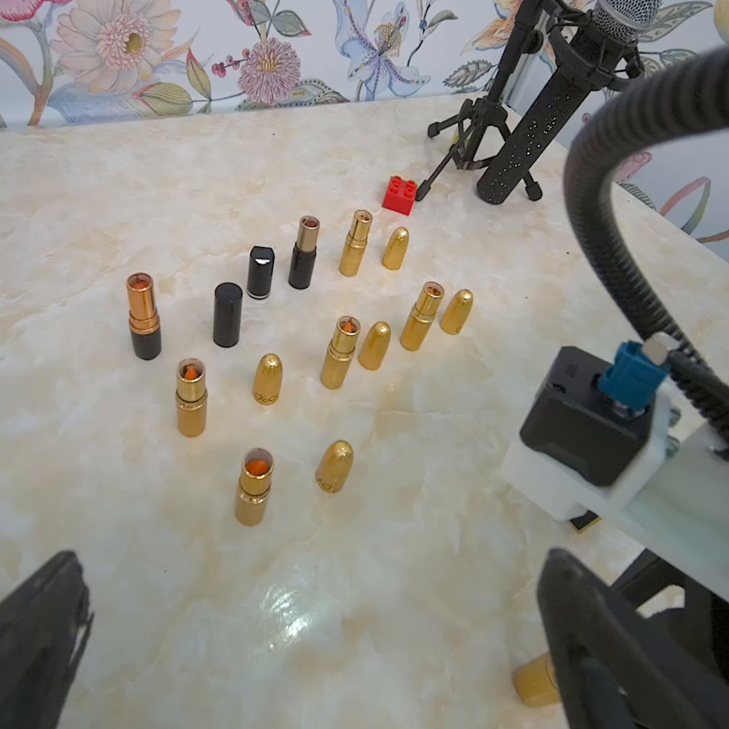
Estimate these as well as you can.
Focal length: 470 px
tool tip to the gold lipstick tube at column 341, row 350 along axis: 8 in
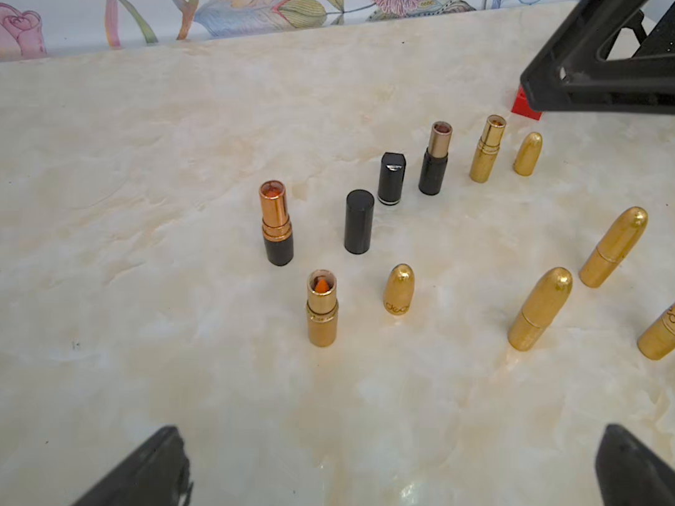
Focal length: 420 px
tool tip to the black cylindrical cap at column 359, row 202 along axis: 8 in
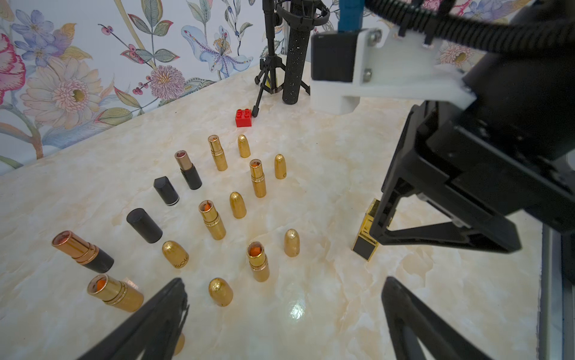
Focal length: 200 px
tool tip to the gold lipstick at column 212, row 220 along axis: 5 in
